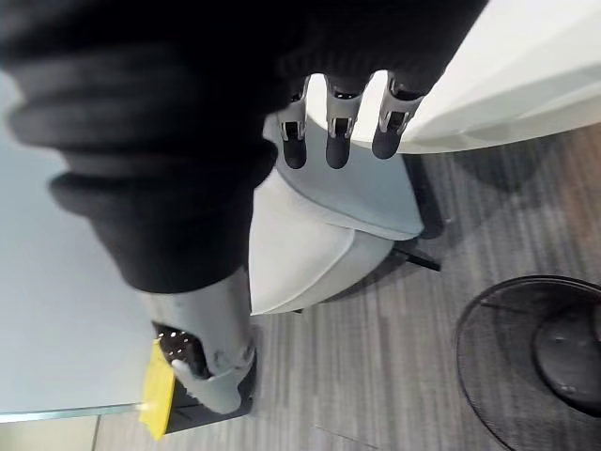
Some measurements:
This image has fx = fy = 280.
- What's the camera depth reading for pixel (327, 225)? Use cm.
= 49.4
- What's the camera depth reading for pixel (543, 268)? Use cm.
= 54.0
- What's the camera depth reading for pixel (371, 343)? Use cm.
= 81.1
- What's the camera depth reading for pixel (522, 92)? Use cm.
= 9.0
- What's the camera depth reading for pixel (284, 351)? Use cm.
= 117.3
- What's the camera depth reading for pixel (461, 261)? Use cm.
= 66.3
